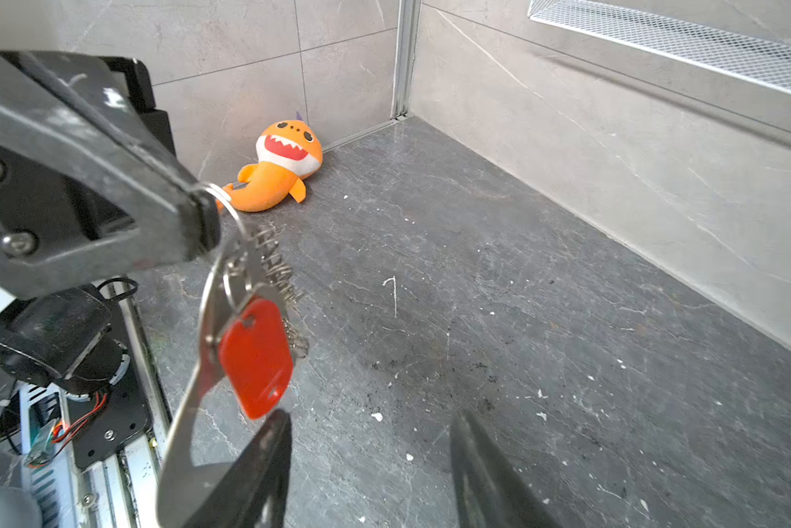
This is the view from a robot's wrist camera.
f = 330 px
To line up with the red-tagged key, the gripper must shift left.
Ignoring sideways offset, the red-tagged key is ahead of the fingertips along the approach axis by 0.4 inches.
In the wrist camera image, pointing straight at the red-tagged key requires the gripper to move up.
